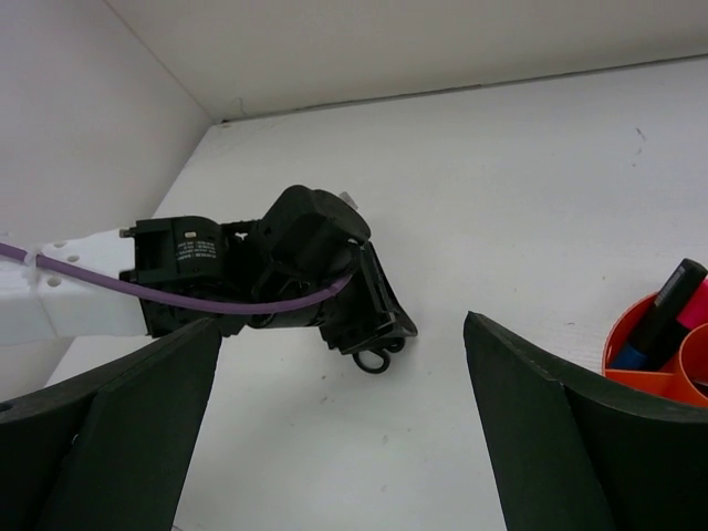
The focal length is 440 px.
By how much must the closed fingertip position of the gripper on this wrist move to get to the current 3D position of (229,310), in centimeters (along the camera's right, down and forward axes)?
(-7.9, 0.9, 14.2)

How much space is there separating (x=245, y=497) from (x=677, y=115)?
0.665 metres

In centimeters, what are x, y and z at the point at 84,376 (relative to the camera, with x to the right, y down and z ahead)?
(-5.9, 2.3, 9.4)

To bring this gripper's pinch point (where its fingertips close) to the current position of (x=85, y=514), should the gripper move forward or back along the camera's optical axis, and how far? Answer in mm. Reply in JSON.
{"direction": "back", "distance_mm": 73}

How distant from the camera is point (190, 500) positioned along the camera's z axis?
506 millimetres

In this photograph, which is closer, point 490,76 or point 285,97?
point 490,76

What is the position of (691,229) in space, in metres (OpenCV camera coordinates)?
(0.338, -0.039, 0.435)

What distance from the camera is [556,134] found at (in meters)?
0.568

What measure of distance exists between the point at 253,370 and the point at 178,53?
0.671 meters

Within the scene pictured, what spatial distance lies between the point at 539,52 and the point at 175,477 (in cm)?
69.3

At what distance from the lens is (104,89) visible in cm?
81.4

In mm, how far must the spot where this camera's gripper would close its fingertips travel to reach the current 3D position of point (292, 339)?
435

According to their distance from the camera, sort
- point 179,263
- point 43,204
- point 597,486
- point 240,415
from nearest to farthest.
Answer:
point 597,486 < point 179,263 < point 240,415 < point 43,204

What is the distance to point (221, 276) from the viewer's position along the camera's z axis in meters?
0.292

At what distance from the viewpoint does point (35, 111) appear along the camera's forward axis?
0.724 metres

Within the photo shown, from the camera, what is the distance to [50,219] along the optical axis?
753mm

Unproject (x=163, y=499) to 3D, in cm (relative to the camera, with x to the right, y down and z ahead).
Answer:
(-4.7, 5.7, 10.6)

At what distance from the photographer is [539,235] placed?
0.503 metres

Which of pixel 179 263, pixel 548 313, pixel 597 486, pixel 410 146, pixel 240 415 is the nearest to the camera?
pixel 597 486

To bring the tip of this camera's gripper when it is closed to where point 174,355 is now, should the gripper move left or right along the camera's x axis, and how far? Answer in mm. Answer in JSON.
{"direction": "left", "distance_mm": 42}

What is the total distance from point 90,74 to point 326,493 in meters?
0.821

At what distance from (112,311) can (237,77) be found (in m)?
0.717

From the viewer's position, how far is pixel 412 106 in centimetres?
72.2

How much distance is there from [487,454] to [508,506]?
330mm

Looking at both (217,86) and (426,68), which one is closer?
(426,68)

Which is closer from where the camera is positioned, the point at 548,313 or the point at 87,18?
the point at 548,313

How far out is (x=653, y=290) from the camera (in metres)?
0.421
